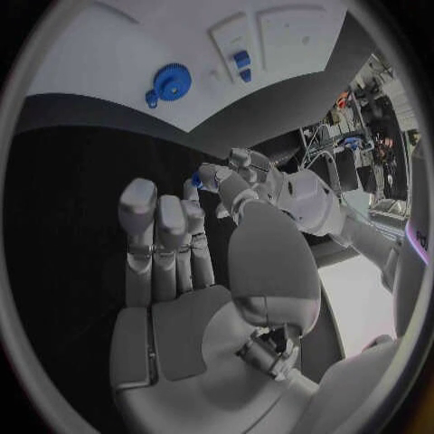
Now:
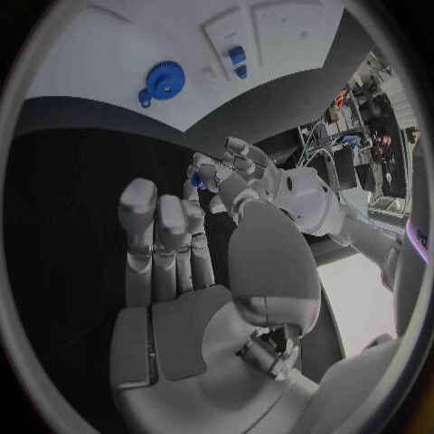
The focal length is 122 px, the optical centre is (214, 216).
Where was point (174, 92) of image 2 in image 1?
[180, 94]
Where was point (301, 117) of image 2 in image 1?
[303, 119]
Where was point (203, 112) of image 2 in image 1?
[208, 113]
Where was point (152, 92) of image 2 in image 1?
[159, 93]
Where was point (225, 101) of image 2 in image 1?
[230, 103]
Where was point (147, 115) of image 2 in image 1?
[153, 115]
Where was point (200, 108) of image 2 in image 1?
[205, 109]
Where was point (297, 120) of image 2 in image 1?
[299, 121]
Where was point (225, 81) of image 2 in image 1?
[230, 84]
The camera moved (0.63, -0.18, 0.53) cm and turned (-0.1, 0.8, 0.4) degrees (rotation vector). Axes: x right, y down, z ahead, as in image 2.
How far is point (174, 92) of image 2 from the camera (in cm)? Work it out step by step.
Same point in image 1: (180, 94)
Lens distortion: too large to triangulate
Depth ~ 14.9 cm
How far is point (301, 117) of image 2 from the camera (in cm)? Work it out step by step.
Same point in image 1: (303, 119)
Lens distortion: too large to triangulate
Depth ~ 38.9 cm
